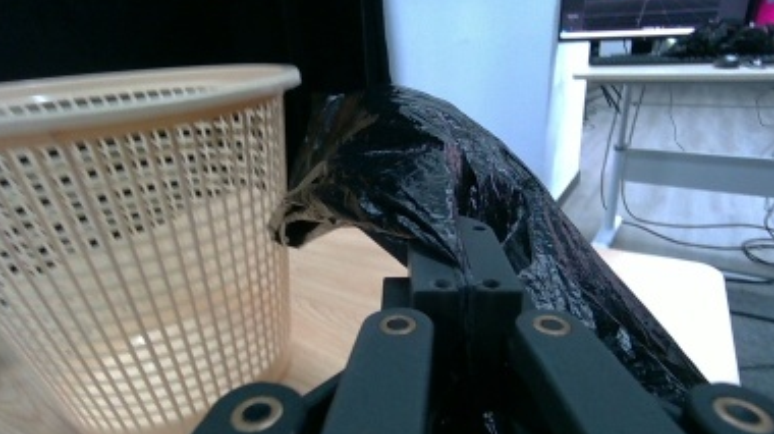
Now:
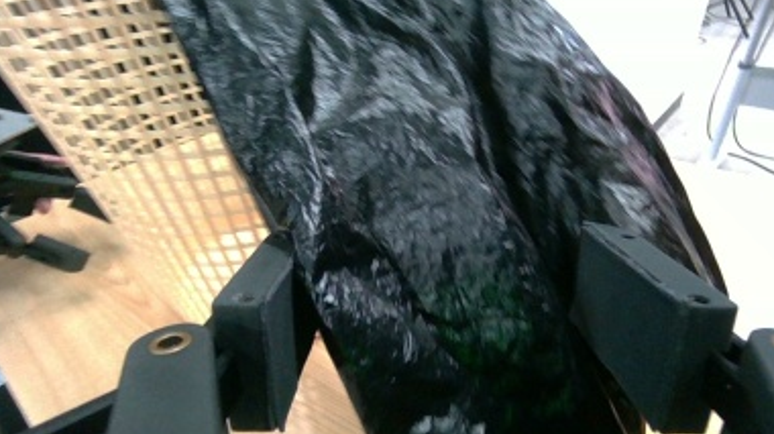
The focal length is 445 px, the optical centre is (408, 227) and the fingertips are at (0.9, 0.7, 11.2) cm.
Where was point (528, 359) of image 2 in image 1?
[287, 414]
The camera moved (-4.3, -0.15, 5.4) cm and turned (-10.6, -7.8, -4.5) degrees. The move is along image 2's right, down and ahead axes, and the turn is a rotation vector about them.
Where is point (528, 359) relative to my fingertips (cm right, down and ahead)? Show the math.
In image 1: (287, 414)
Lens distortion: small
Corrected for the turn = (287, 414) rotated by (10.6, 7.8, 4.5) degrees = (345, 313)
Disparity in x = 345 - 528 = -183 px
Pixels from centre = 345 - 408 = -63 px
Depth = (focal length · move right - pixels from centre · move ahead) / disparity = (445 · (-4.3) - (-63) · 5.4) / (-183) = (-1913.5 - (-340.2)) / (-183) = -1573.3 / (-183) = 8.6 cm
Right of the camera = (x - centre x) · depth / focal length = (528 - 408) · 8.6 / 445 = 2.3 cm
Down from the camera = (y - centre y) · depth / focal length = (359 - 227) · 8.6 / 445 = 2.6 cm
Offset = (right, down, depth) - fingertips = (2.3, 2.6, 8.6) - (0.9, 0.7, 11.2) = (1.4, 1.9, -2.6) cm
Would the fingertips close on that exact spot? maybe
